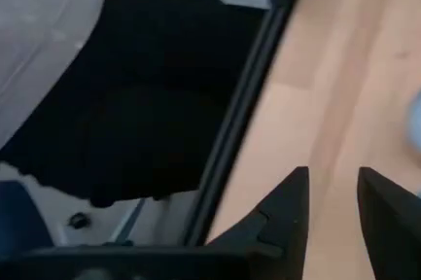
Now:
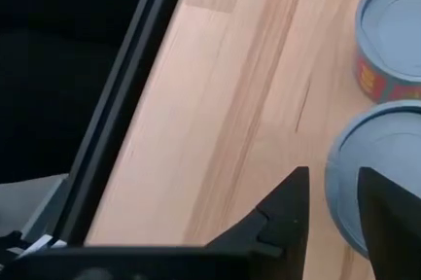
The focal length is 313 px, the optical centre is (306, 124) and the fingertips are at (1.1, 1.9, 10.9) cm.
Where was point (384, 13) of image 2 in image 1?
out of view
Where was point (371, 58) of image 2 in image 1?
[419, 143]
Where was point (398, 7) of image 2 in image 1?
out of view
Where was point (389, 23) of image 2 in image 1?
out of view
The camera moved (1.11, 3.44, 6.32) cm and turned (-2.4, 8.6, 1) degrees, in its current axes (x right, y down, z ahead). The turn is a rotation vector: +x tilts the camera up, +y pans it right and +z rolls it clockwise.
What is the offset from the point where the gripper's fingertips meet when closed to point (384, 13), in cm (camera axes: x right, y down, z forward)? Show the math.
Match in image 1: out of view, so can't triangulate
Depth by eye ~ 15.4 cm
Right of the camera = (x - centre x) * depth / focal length = (384 - 306) * 15.4 / 313 = 3.8 cm
Down from the camera = (y - centre y) * depth / focal length = (13 - 124) * 15.4 / 313 = -5.5 cm
From the fingertips = (right, down, depth) - fingertips = (3.8, -5.5, 15.4) - (1.1, 1.9, 10.9) = (2.7, -7.4, 4.5) cm
Between the fingers? no
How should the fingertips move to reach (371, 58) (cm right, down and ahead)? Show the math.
Match in image 1: (419, 143)
Lens distortion: small
Without the rotation = (419, 143) rotated by (2.4, -8.6, -1) degrees = (368, 128)
Disparity in y = 128 - 58 = 70 px
Pixels from centre = 128 - 124 = 4 px
Depth = (focal length * move down - pixels from centre * move ahead) / disparity = (313 * 3.44 - 4 * 6.32) / 70 = (1076.72 - 25.28) / 70 = 1051.44 / 70 = 15.0 cm
Right of the camera = (x - centre x) * depth / focal length = (371 - 306) * 15.0 / 313 = 3.1 cm
Down from the camera = (y - centre y) * depth / focal length = (58 - 124) * 15.0 / 313 = -3.2 cm
From the fingertips = (right, down, depth) - fingertips = (3.1, -3.2, 15.0) - (1.1, 1.9, 10.9) = (2.0, -5.1, 4.1) cm
Between the fingers? no
